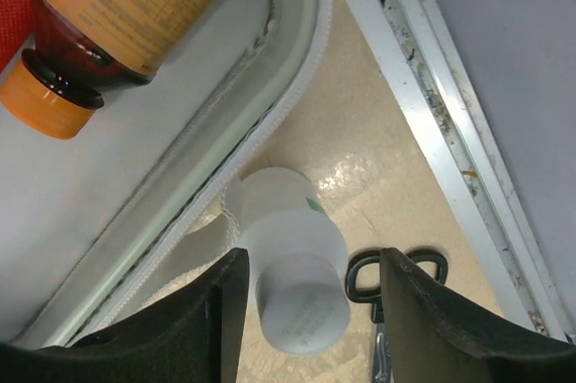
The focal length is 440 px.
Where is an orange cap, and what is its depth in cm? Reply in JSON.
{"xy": [56, 116], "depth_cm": 15.2}
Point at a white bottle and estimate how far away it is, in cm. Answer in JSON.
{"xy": [291, 237], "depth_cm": 15.3}
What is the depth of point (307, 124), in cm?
21.6
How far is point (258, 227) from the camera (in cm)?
16.0
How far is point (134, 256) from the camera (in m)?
0.14
